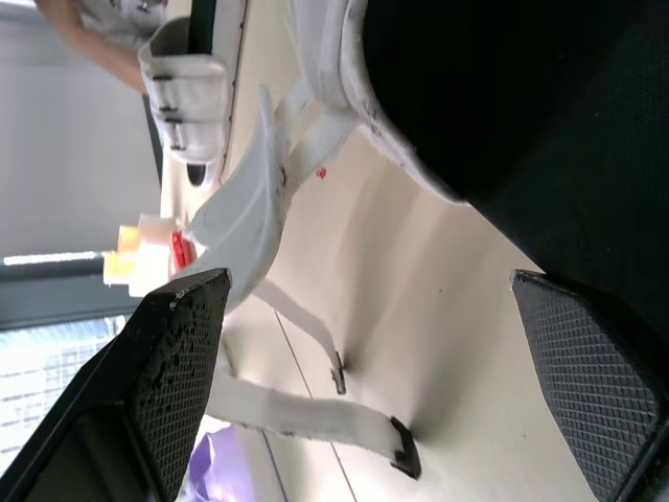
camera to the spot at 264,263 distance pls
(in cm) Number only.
12.9
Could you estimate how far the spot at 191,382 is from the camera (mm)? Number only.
74
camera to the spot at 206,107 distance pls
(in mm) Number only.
381
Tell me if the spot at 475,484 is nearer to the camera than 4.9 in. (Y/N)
N
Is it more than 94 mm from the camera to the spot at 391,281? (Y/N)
Y
